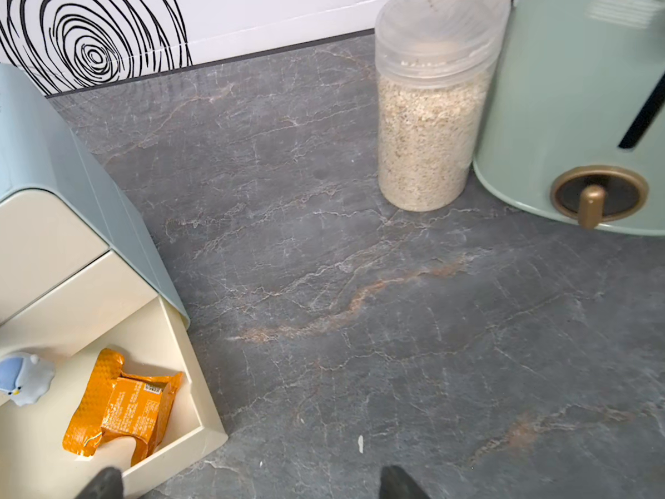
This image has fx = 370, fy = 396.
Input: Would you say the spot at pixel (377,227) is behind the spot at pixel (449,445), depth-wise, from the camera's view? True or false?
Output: true
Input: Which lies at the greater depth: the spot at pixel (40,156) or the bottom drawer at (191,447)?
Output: bottom drawer at (191,447)
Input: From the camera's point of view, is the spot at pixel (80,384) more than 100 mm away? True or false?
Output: true
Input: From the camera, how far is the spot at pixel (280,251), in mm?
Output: 303
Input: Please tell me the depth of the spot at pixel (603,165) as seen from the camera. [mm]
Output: 228
